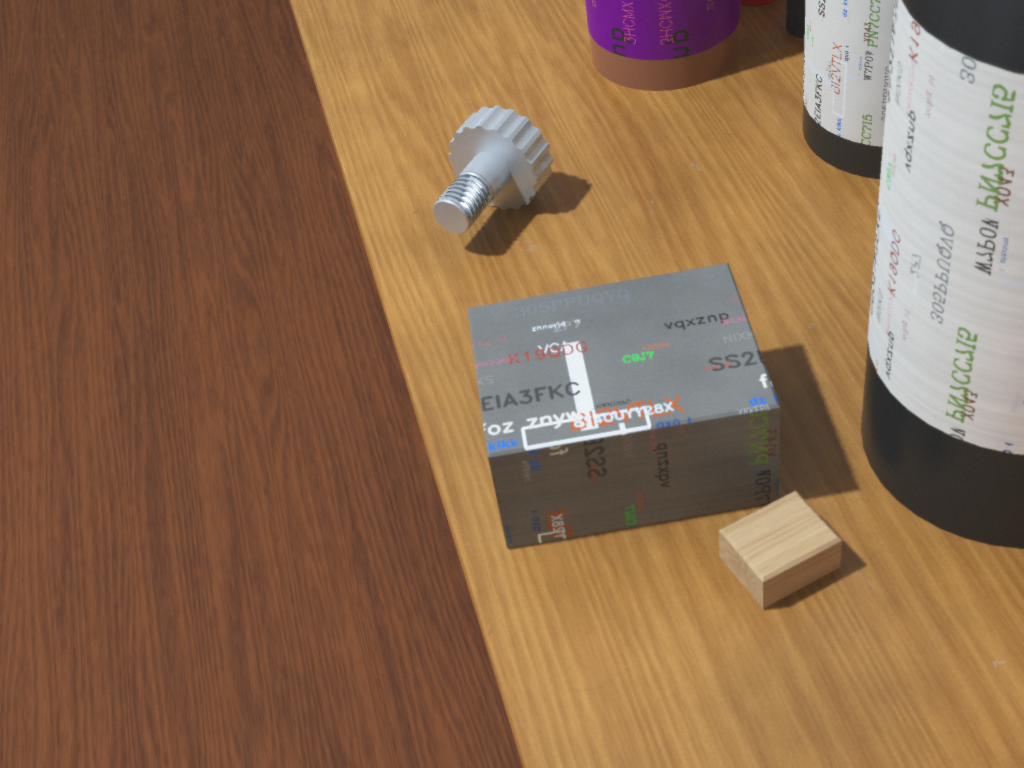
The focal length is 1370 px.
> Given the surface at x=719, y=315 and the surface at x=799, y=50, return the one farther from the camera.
The surface at x=799, y=50.
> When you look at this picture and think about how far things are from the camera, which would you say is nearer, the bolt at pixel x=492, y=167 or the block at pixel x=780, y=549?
The block.
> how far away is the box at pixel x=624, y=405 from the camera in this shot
Around 38.9 cm.
